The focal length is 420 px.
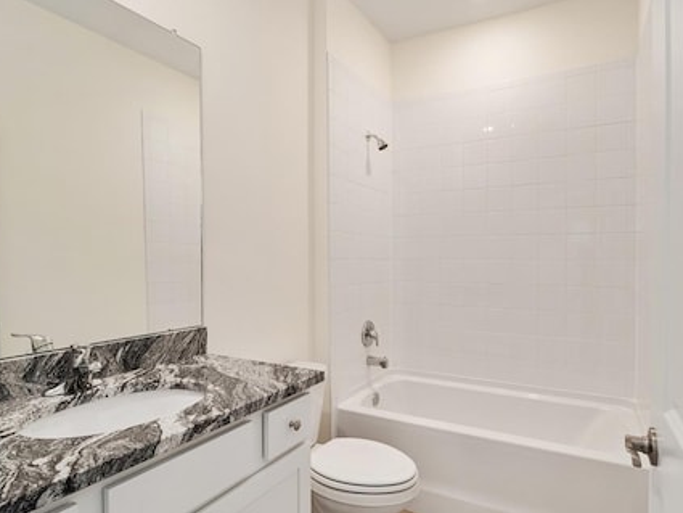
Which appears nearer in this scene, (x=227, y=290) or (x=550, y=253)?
(x=227, y=290)

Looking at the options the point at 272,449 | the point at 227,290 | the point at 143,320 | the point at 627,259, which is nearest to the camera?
the point at 272,449

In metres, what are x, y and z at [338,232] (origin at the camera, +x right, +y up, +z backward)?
(-0.01, 0.13, -2.30)

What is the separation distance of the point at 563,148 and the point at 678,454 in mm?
2124

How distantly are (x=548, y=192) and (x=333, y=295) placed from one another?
4.53ft

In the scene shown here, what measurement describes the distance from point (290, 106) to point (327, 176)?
1.24 feet

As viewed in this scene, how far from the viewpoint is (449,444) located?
76.9 inches

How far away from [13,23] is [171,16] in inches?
20.3

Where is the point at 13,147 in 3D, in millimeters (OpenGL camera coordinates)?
(-830, 278, -1156)

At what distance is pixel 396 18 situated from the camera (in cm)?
258

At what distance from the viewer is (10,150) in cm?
115

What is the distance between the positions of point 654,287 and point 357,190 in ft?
6.09

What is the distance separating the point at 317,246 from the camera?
2.24 m

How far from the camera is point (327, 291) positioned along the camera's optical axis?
7.26 feet

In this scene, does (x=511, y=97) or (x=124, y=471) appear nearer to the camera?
(x=124, y=471)

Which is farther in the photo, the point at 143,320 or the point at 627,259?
the point at 627,259

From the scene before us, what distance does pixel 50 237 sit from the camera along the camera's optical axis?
1.22 metres

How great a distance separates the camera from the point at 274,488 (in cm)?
115

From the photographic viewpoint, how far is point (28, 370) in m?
1.14

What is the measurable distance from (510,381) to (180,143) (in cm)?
218

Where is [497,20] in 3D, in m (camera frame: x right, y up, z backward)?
(0.95, 1.43, -2.51)

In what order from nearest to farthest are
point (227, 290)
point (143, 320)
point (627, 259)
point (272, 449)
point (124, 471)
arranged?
point (124, 471) < point (272, 449) < point (143, 320) < point (227, 290) < point (627, 259)

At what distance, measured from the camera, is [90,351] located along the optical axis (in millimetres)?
1274
